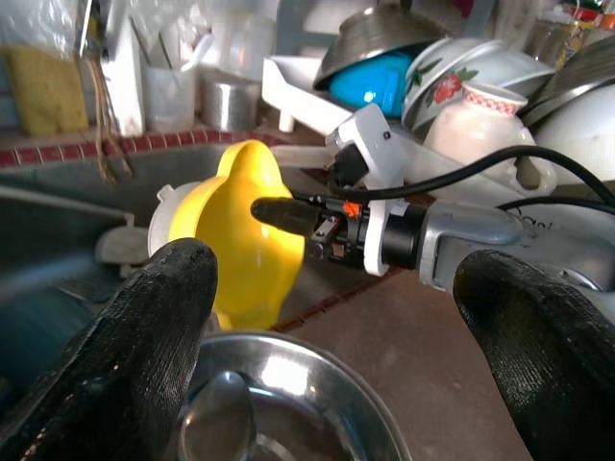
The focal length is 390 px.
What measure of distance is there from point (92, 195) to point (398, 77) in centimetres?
43.3

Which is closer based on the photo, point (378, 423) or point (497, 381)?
point (497, 381)

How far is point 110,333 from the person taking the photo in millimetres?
61

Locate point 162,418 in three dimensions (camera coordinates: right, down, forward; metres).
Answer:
(-0.027, 0.035, 0.070)

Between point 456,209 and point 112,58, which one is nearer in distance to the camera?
point 456,209

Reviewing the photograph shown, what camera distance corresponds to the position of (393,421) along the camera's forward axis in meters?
0.194

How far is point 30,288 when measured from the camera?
438 mm

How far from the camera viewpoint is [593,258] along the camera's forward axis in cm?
21.6

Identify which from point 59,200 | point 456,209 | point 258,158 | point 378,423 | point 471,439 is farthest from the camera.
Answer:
point 59,200

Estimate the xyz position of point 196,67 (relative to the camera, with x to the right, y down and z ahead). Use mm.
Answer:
(-148, -213, 508)

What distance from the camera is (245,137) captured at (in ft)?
1.860

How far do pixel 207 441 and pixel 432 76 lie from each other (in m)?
0.456

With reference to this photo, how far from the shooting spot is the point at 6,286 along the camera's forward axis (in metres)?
0.422

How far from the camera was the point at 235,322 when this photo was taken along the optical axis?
11.54 inches

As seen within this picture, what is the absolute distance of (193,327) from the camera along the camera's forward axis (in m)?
0.085

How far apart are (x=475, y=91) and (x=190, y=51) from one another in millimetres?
336

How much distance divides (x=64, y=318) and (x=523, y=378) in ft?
1.277

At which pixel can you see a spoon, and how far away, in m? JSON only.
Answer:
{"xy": [222, 418], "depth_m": 0.199}
